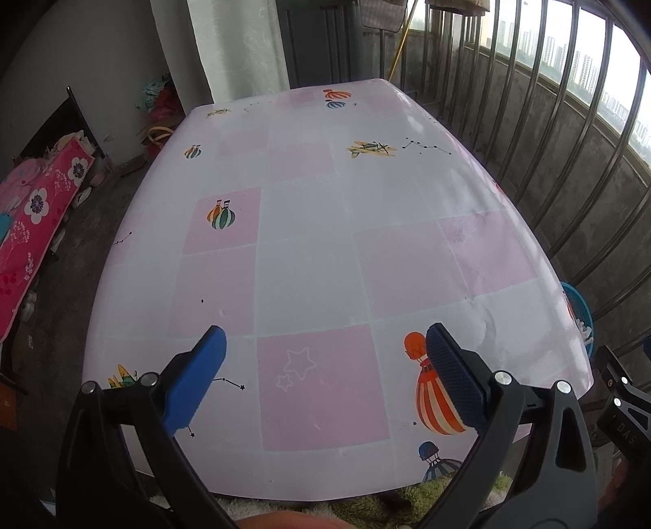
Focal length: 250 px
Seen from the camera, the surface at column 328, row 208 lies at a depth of 27.5 cm.
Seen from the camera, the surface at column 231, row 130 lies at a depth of 42.7 cm.
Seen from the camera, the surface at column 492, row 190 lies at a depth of 27.5 cm.
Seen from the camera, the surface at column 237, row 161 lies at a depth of 35.1 cm.
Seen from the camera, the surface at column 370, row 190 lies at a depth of 28.7 cm.
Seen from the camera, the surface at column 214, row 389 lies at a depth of 17.2 cm.
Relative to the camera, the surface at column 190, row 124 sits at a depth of 48.2 cm.
